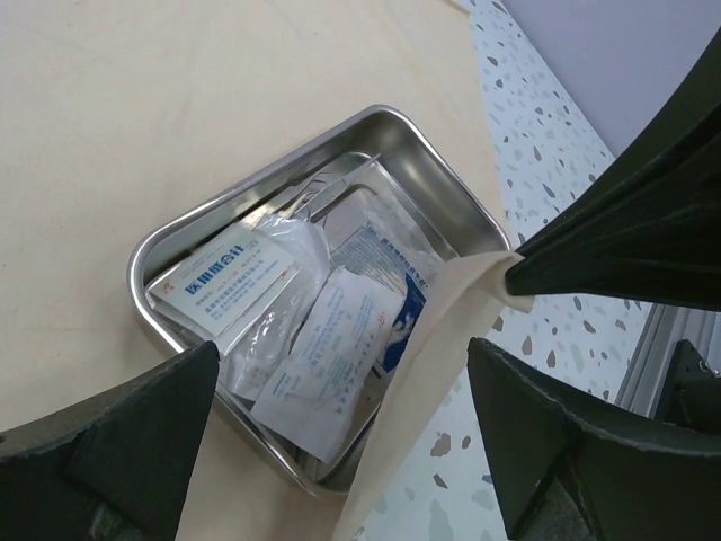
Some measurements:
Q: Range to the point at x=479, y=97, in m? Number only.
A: 0.499
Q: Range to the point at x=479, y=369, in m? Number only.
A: 0.135
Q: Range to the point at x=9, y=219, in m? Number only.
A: 0.207
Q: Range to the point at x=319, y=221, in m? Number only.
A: 0.305
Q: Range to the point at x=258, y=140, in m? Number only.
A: 0.306
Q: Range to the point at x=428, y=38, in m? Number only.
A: 0.491
